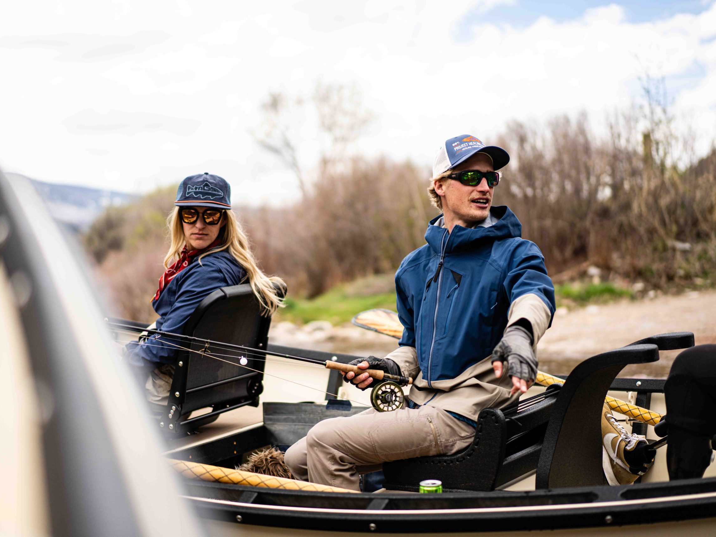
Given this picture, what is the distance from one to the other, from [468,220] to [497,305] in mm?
423

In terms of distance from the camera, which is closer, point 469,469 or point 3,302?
point 3,302

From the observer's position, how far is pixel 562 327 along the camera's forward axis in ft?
33.3

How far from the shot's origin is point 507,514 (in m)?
2.10

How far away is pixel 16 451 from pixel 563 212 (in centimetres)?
1160

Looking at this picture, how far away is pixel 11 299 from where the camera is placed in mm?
844

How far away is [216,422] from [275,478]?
144 centimetres

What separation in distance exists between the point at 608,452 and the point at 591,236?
8.87 m

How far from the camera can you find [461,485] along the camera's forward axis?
2.52m

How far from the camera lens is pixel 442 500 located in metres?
2.21

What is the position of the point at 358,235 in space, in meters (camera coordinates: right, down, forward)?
(0.02, -0.78, 15.62)

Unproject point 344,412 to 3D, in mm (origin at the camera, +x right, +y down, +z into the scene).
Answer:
(-74, 785, 3595)

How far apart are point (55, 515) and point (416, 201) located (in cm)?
1390

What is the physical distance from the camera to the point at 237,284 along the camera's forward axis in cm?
347

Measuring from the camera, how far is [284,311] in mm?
14788

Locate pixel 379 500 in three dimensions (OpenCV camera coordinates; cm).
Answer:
(8, 81, 232)

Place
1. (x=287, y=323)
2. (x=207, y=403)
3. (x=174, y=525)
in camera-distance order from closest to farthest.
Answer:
(x=174, y=525) → (x=207, y=403) → (x=287, y=323)

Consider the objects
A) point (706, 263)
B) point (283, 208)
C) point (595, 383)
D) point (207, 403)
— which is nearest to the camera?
point (595, 383)

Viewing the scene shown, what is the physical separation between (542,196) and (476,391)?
9.82m

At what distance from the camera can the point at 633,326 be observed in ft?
30.1

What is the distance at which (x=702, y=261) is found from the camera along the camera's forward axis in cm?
1003

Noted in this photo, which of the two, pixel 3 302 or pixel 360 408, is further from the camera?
pixel 360 408

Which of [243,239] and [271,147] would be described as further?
[271,147]
